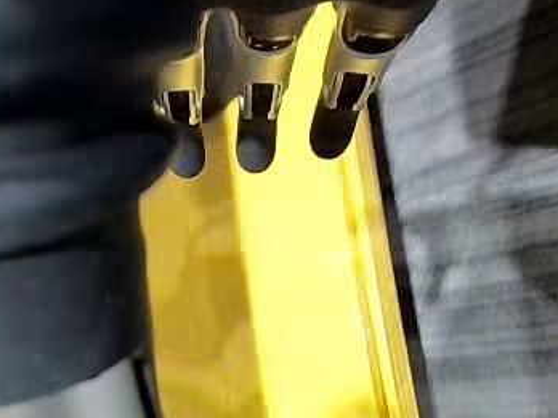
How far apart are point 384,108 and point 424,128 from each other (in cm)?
5.8

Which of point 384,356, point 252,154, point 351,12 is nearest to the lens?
point 351,12

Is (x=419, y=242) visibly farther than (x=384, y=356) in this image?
Yes

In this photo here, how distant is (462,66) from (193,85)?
1.654 ft

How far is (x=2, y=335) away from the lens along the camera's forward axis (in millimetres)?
53

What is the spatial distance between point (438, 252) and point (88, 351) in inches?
22.29

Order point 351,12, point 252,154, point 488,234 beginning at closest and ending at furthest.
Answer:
point 351,12 → point 252,154 → point 488,234

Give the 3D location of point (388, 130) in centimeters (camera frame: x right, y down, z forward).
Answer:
(13.1, -9.5, 62.1)

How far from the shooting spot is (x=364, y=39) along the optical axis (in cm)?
11.6

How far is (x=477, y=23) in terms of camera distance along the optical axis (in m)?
0.570

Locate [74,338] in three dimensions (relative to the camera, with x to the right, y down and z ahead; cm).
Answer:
(-2.5, 1.6, 5.7)

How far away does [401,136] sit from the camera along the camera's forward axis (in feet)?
2.004

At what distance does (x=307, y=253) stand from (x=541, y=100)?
296 mm

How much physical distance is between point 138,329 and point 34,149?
0.030m

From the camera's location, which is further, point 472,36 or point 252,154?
point 472,36

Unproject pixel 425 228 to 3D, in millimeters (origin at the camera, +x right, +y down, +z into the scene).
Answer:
(170, 24, 594)

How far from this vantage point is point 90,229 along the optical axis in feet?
0.178

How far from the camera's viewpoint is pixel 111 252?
0.058m

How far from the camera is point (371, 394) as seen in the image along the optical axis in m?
0.417

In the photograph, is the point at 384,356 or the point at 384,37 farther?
the point at 384,356

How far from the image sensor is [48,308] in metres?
0.054

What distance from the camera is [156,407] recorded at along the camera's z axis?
0.076m

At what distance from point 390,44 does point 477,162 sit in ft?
1.583
